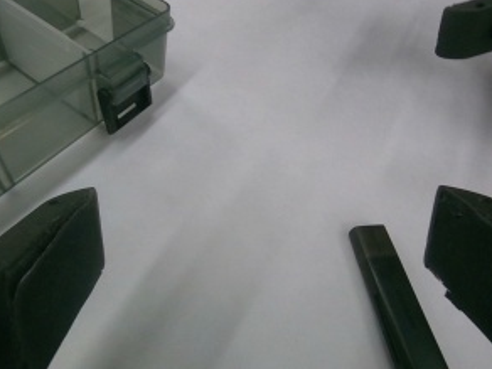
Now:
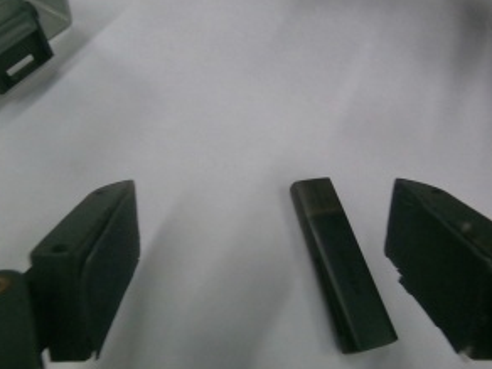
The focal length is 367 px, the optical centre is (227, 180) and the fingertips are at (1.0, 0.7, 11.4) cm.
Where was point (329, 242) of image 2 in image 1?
[386, 281]
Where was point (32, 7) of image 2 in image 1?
[148, 67]
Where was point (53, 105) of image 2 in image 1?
[149, 145]
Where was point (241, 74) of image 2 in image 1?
[303, 128]
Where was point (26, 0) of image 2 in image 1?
[144, 61]
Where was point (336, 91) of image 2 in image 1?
[382, 147]
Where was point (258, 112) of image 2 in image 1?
[319, 162]
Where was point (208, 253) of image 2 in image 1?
[279, 285]
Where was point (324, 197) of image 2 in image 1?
[380, 242]
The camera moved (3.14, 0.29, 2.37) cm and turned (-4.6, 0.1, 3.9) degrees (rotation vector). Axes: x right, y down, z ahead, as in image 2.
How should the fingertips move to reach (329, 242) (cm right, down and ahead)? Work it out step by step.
In image 1: (386, 281)
Lens distortion: small
Without the rotation = (386, 281) rotated by (4.6, -0.1, -3.9) degrees = (388, 239)
Disparity in x = 388 - 329 = 59 px
Pixels from centre = 388 - 227 = 161 px
Depth = (focal length * move right - pixels from centre * move ahead) / disparity = (367 * 3.14 - 161 * 2.37) / 59 = (1152.38 - 381.57) / 59 = 770.81 / 59 = 13.1 cm
Right of the camera = (x - centre x) * depth / focal length = (329 - 227) * 13.1 / 367 = 3.6 cm
Down from the camera = (y - centre y) * depth / focal length = (242 - 180) * 13.1 / 367 = 2.2 cm
Offset = (right, down, depth) - fingertips = (3.6, 2.2, 13.1) - (1.0, 0.7, 11.4) = (2.6, 1.5, 1.7) cm
Between the fingers? no
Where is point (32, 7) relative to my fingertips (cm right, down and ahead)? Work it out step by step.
In image 1: (148, 67)
Lens distortion: small
Without the rotation = (148, 67) rotated by (4.6, -0.1, -3.9) degrees = (136, 40)
Disparity in x = 136 - 32 = 104 px
Pixels from centre = 136 - 227 = -91 px
Depth = (focal length * move right - pixels from centre * move ahead) / disparity = (367 * 3.14 - (-91) * 2.37) / 104 = (1152.38 - (-215.67)) / 104 = 1368.05 / 104 = 13.2 cm
Right of the camera = (x - centre x) * depth / focal length = (32 - 227) * 13.2 / 367 = -7.0 cm
Down from the camera = (y - centre y) * depth / focal length = (7 - 180) * 13.2 / 367 = -6.2 cm
Offset = (right, down, depth) - fingertips = (-7.0, -6.2, 13.2) - (1.0, 0.7, 11.4) = (-8.0, -6.9, 1.8) cm
Between the fingers? no
